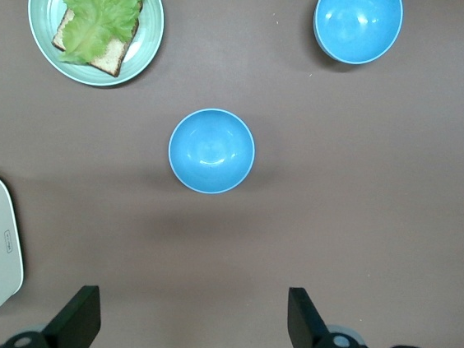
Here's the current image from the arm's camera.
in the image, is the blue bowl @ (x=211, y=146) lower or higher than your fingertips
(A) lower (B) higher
B
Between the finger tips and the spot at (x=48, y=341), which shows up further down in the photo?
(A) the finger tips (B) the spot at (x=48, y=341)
B
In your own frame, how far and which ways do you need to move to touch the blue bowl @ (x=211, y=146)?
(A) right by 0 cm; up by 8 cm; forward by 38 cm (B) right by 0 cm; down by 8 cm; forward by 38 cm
A
